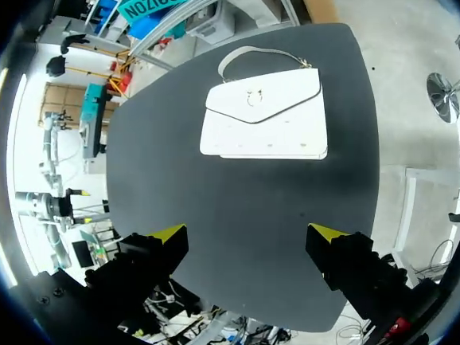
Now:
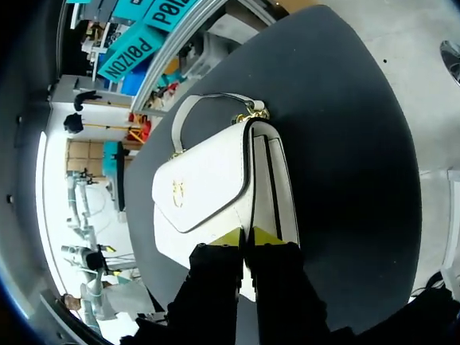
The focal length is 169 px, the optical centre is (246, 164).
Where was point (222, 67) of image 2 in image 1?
[271, 35]
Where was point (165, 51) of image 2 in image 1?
[189, 5]
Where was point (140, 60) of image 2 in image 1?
[162, 6]
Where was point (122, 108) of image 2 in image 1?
[107, 56]
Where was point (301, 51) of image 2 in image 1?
[328, 46]
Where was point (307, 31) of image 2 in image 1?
[334, 37]
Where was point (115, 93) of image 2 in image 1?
[103, 39]
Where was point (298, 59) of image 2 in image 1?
[325, 50]
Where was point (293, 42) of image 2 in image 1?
[324, 40]
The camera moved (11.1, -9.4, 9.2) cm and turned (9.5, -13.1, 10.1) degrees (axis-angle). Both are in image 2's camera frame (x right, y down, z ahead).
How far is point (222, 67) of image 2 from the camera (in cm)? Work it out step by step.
Match in image 1: (271, 35)
Lens distortion: too large to triangulate
Depth ≈ 21.4 cm
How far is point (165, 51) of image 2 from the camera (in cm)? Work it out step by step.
Match in image 1: (189, 5)
Lens distortion: too large to triangulate
Depth ≈ 56.4 cm
